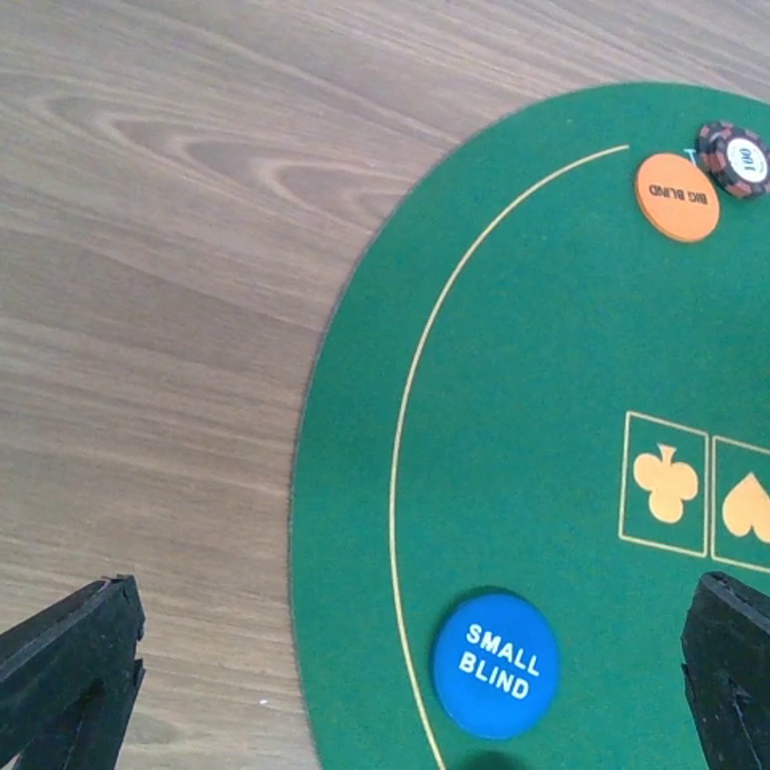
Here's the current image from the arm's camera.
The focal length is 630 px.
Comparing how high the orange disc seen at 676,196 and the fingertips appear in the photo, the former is higher.
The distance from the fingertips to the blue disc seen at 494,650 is 0.144 m.
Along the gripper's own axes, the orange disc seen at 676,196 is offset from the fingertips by 0.136 m to the right, 0.025 m up and 0.255 m forward.
